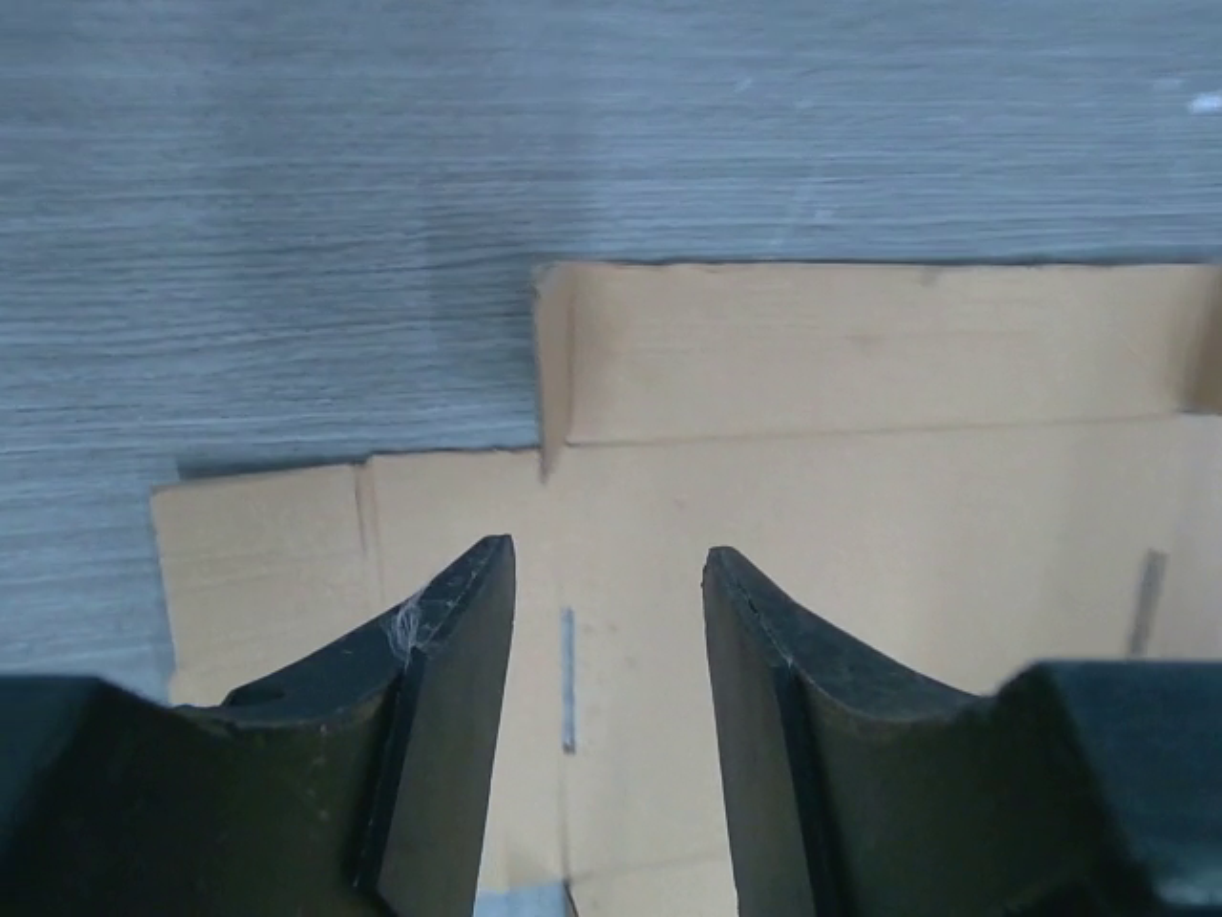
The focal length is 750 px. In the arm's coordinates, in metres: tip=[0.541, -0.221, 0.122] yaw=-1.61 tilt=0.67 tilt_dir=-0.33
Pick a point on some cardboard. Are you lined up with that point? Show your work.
Cardboard: at (957, 457)
Going straight down, the gripper lands at: (532, 438)
Error right in the image ~ 0.162 m
Error up in the image ~ -0.012 m
Image right, in the arm's axes = (cos(yaw), sin(yaw)) = (cos(-1.61), sin(-1.61)) = (-0.039, -0.999)
Image up, in the arm's axes = (-sin(yaw), cos(yaw)) = (0.999, -0.039)
Move = error right * image right + error up * image up = 0.162 * (-0.039, -0.999) + (-0.012) * (0.999, -0.039) = (-0.018, -0.161) m
New position = tip + move = (0.541, -0.221) + (-0.018, -0.161) = (0.523, -0.382) m
Length of the move = sqrt((-0.018)**2 + (-0.161)**2) = 0.162 m
Lined up (within 0.02 m)? 0.162 >= 0.02, so no
